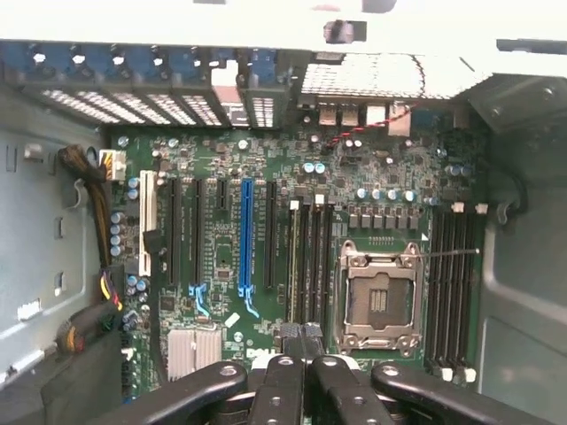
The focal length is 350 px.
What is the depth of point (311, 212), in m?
0.299
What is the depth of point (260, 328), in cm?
30.6
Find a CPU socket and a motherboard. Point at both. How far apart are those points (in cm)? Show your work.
CPU socket: at (381, 285), depth ≈ 30.3 cm
Motherboard: at (290, 226), depth ≈ 29.9 cm
Difference across the image ≈ 9.5 cm
Depth difference = 30.3 - 29.9 = 0.4 cm
Distance = √(difference across the image² + depth difference²) = √(9.5² + 0.4²) = 9.5 cm
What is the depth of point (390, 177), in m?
0.301
